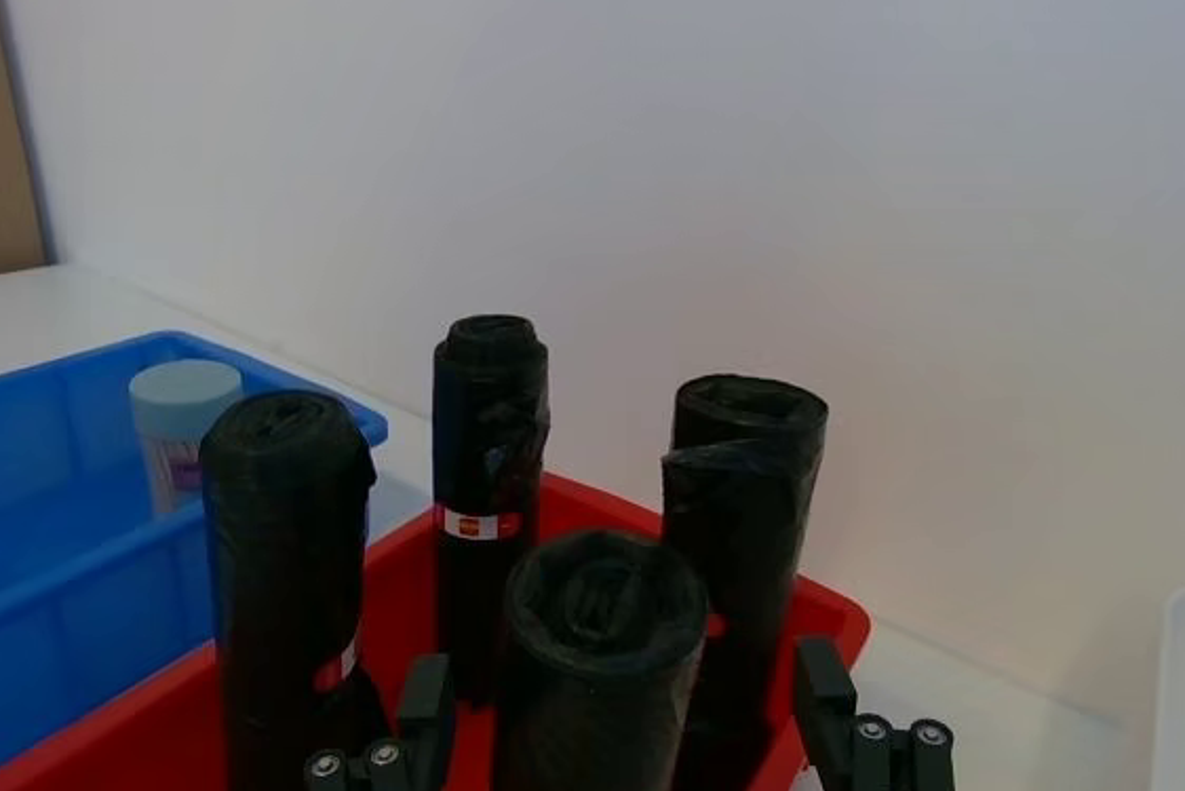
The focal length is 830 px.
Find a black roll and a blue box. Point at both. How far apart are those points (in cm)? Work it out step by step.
Black roll: pixel (604, 610), depth ≈ 16.5 cm
Blue box: pixel (66, 591), depth ≈ 29.1 cm
Offset across the image ≈ 19.2 cm
Depth offset = 29.1 - 16.5 = 12.6 cm
Total distance = √(offset across the image² + depth offset²) = √(19.2² + 12.6²) = 23.0 cm
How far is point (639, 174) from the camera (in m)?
0.417
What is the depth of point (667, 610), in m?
0.165
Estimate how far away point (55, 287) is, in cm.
69.6
